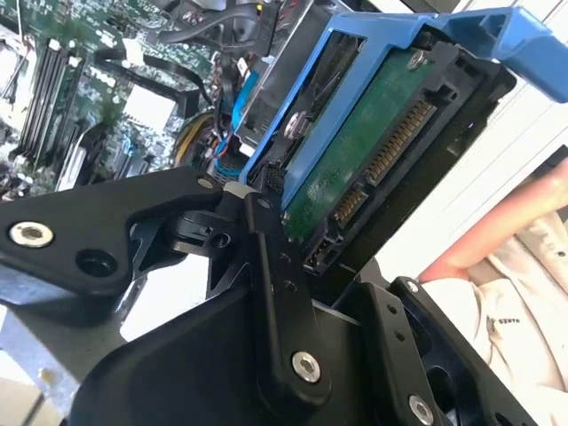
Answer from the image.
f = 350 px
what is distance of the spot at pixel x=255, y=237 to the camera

0.094 m

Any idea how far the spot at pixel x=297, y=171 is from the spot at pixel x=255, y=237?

0.050 m

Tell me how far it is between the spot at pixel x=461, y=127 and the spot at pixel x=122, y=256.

0.084 m

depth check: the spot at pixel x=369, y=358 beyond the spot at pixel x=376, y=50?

No

